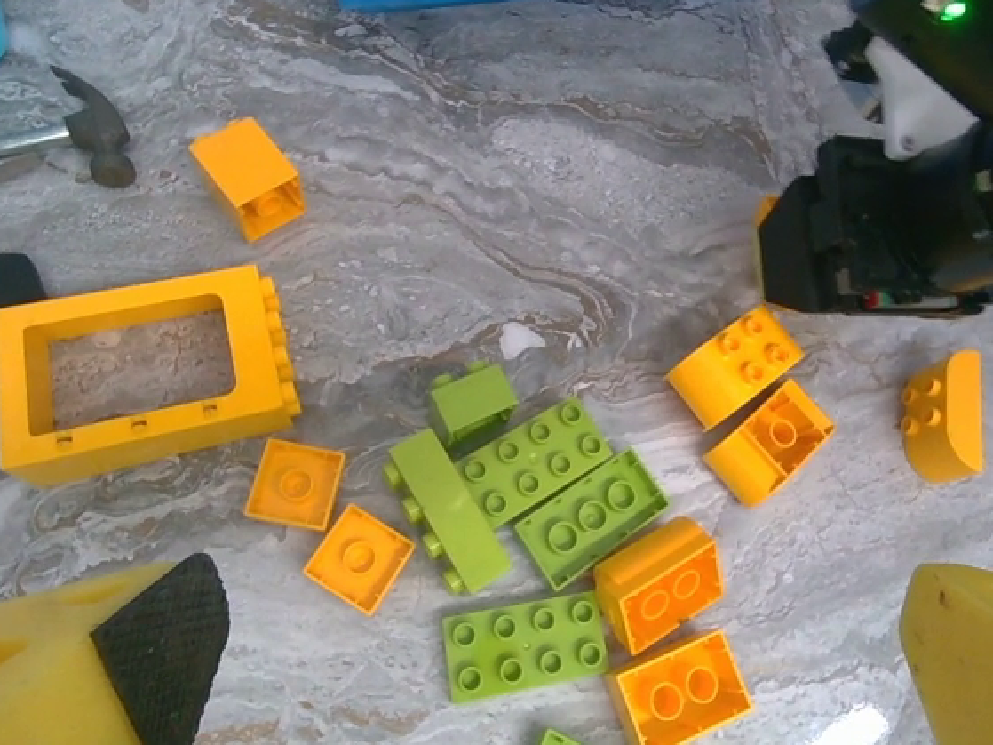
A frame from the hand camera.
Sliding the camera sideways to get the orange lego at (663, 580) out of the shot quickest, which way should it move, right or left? left
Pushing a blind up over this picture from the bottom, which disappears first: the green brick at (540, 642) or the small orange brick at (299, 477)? the green brick
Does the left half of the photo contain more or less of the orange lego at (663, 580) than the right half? less
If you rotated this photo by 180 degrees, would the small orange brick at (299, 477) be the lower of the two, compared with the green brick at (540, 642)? yes
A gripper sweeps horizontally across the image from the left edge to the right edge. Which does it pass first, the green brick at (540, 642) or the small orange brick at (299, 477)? the small orange brick
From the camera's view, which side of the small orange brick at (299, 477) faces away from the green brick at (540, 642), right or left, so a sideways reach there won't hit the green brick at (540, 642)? left
